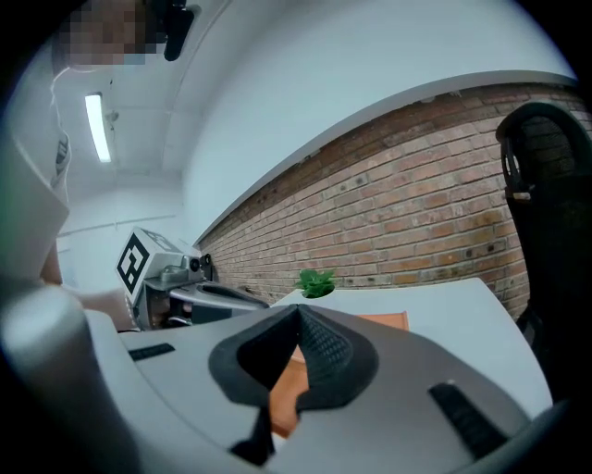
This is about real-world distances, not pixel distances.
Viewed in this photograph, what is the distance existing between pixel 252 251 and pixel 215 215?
0.608 m

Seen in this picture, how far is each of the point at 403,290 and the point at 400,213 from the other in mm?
311

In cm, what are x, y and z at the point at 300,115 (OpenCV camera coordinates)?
(1.1, -60.7, 57.3)

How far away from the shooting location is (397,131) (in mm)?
444

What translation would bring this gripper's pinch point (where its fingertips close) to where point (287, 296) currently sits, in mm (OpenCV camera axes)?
(-49, 262, 587)

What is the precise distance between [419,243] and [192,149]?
3036mm

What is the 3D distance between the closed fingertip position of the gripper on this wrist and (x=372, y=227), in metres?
0.608

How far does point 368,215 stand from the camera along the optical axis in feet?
1.965

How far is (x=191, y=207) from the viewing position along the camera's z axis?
2075 millimetres

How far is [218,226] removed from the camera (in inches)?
66.27

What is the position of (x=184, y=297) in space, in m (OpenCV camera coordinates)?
(-0.113, 0.061, 0.111)

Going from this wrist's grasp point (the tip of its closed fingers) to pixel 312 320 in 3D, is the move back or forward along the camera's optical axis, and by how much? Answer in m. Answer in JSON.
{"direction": "back", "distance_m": 0.023}

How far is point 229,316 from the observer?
0.120 m

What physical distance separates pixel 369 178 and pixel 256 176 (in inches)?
26.02

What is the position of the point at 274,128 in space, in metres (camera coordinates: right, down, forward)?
(-0.137, -0.625, 0.686)

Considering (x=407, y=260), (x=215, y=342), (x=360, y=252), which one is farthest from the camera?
(x=360, y=252)

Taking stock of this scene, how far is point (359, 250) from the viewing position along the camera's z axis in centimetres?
65.1

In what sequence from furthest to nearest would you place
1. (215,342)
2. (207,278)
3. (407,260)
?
(207,278) → (407,260) → (215,342)

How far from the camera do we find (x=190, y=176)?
6.569ft

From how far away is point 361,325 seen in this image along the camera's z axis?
6.8cm

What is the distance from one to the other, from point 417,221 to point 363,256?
0.947ft

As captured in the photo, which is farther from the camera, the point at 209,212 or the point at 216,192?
the point at 209,212

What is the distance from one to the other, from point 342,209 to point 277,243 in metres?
0.530

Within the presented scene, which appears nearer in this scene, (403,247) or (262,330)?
(262,330)

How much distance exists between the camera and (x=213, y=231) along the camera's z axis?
6.102ft

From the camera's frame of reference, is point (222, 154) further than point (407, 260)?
Yes

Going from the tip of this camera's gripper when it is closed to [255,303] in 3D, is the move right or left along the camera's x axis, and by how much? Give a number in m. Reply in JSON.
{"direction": "left", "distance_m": 0.040}
